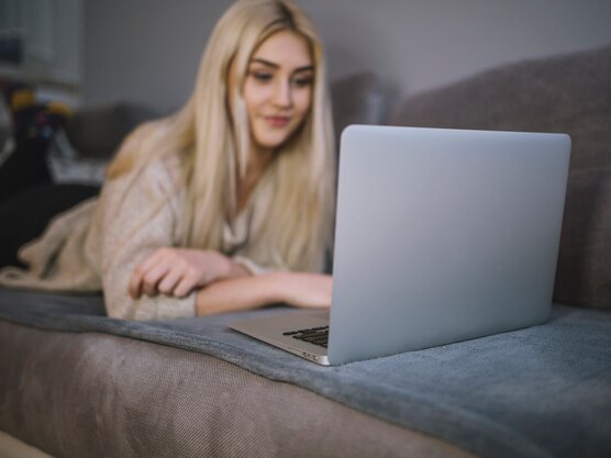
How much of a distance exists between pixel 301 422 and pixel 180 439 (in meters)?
0.17

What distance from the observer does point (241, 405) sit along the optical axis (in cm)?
64

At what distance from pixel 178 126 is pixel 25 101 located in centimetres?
131

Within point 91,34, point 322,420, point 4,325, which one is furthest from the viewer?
point 91,34

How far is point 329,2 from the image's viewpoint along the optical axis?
6.04ft

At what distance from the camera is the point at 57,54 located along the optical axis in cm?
363

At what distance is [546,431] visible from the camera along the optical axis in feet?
1.58

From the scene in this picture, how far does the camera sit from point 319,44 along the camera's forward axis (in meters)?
1.28

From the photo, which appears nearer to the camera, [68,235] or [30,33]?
[68,235]

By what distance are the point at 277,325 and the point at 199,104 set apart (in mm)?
612

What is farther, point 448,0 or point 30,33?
point 30,33

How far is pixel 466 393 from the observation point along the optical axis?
545mm

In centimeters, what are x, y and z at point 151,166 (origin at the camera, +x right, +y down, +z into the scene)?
(-29, -12, 120)

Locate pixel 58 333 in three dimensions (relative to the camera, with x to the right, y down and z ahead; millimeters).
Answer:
(-361, 153, 924)

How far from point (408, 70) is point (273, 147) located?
18.1 inches

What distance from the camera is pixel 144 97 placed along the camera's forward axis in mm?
2668

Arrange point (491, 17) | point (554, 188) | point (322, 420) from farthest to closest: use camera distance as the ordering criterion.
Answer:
point (491, 17) → point (554, 188) → point (322, 420)

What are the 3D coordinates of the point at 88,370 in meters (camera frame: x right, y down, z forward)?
(-0.28, 0.18, 0.82)

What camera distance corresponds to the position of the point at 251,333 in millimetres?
787

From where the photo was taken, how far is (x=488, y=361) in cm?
64

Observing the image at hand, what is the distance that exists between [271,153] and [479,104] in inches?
19.4

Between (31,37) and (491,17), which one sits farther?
(31,37)

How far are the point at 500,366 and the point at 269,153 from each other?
90 cm
